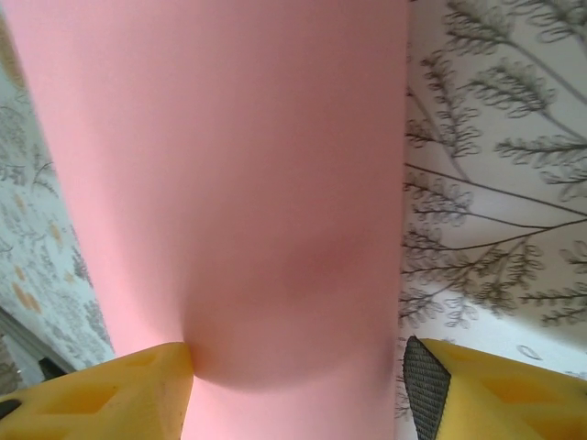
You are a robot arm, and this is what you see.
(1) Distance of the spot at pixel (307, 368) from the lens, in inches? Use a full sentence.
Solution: The z-distance from the camera to the spot at pixel (307, 368) is 3.5 in.
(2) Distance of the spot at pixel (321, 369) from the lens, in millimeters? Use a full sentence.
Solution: The range from the camera to the spot at pixel (321, 369) is 89 mm.
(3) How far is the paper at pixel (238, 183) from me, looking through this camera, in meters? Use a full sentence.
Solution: The range from the camera to the paper at pixel (238, 183) is 0.070 m.
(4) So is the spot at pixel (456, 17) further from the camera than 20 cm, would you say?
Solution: nope
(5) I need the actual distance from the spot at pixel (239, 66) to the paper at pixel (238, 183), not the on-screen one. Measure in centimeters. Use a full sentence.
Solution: The distance from the spot at pixel (239, 66) to the paper at pixel (238, 183) is 2.1 cm.
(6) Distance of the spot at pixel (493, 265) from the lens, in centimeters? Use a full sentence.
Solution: The camera sees the spot at pixel (493, 265) at a depth of 9.6 cm.
